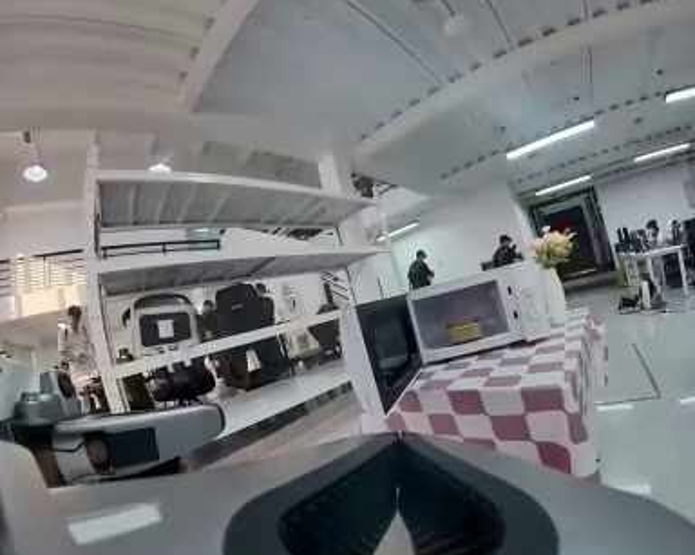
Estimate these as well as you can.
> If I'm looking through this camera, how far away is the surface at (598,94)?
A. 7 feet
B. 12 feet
A.
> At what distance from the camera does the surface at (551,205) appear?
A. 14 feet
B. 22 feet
A.
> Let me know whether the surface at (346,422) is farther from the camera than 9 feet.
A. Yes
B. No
B.
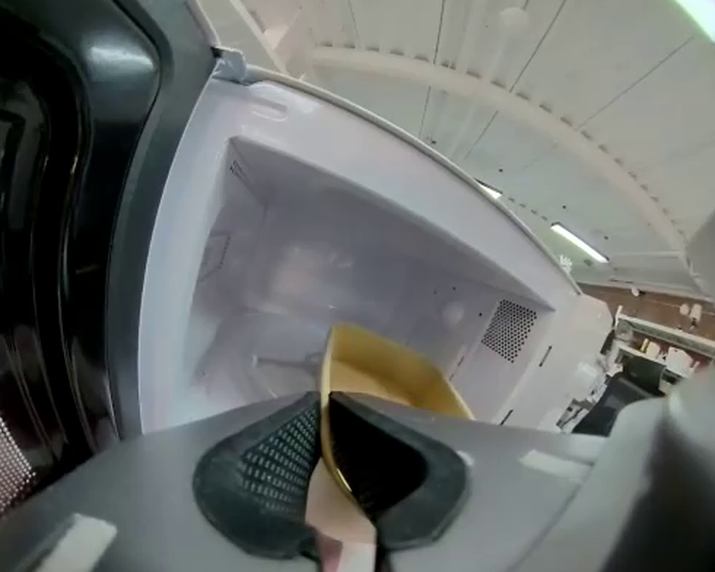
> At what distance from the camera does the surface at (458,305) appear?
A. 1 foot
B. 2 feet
A.
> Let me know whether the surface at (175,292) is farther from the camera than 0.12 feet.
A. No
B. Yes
B.
